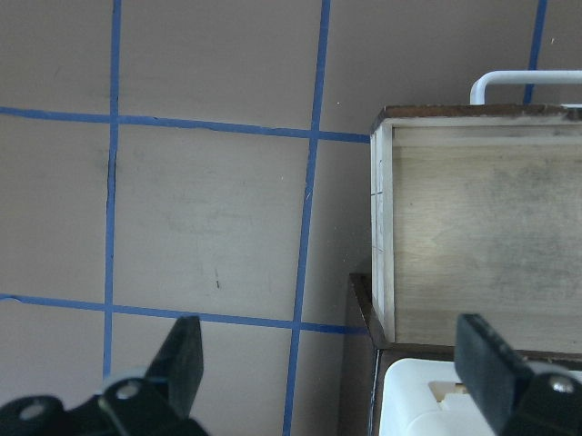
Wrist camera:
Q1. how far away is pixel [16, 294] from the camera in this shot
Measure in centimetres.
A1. Around 53.9 centimetres.

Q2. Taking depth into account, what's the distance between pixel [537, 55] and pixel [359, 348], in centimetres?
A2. Around 38.5 centimetres.

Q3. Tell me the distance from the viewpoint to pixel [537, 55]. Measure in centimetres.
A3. Around 48.2 centimetres.

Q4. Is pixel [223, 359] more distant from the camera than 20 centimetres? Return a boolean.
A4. True

